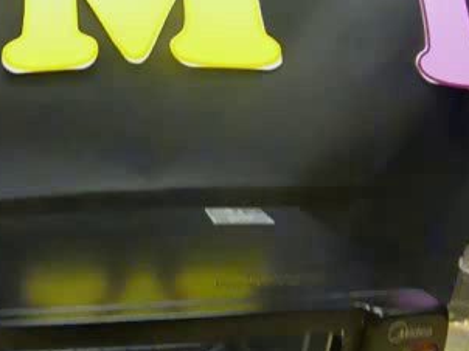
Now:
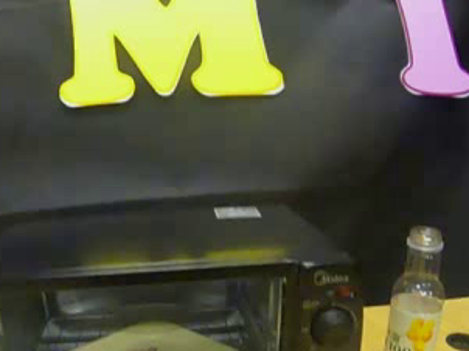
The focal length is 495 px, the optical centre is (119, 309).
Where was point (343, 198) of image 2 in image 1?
[346, 198]
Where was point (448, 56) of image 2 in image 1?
[466, 44]
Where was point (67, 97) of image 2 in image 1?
[12, 61]
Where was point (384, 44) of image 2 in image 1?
[398, 23]
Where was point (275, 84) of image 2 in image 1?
[271, 58]
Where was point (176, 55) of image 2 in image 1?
[152, 15]
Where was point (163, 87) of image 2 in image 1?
[134, 53]
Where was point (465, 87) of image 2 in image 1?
out of view
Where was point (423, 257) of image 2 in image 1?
out of view
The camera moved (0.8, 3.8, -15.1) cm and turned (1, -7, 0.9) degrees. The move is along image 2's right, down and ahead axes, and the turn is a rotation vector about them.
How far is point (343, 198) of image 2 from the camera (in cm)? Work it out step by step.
Match in image 1: (346, 198)
Lens distortion: too large to triangulate
Estimated depth: about 70.3 cm
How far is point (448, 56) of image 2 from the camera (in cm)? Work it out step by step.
Match in image 1: (466, 44)
Lens distortion: too large to triangulate
Estimated depth: about 58.9 cm
